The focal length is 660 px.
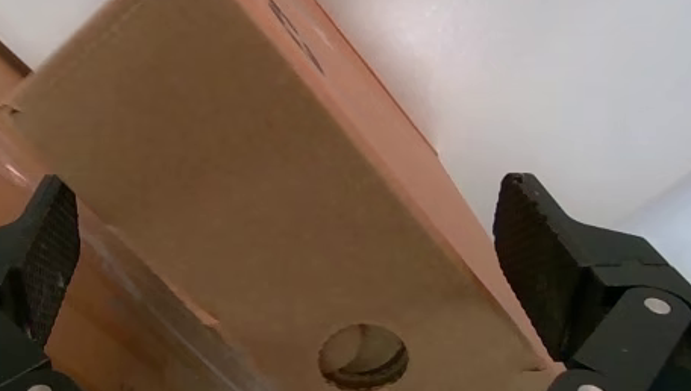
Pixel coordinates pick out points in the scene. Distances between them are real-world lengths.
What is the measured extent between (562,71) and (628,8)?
0.158ft

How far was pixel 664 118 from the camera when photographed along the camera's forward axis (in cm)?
44.6

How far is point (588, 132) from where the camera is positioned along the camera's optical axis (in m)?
0.44

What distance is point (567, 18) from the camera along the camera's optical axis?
0.40 meters

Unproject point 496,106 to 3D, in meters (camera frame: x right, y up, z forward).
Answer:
(0.089, 0.054, 0.417)

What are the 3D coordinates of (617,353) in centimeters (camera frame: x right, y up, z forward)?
(3.7, -2.2, 10.1)

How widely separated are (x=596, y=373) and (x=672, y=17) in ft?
1.22

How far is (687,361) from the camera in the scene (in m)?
0.11

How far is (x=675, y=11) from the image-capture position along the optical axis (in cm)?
40.9

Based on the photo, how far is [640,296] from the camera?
0.384ft

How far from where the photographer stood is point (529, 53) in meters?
0.40

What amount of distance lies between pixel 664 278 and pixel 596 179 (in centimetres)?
35.1

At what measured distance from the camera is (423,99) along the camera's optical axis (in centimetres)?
40.5

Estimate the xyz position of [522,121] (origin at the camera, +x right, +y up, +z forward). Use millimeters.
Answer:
(106, 46, 427)

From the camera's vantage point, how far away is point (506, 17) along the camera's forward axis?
389mm

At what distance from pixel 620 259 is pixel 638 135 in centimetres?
34.8
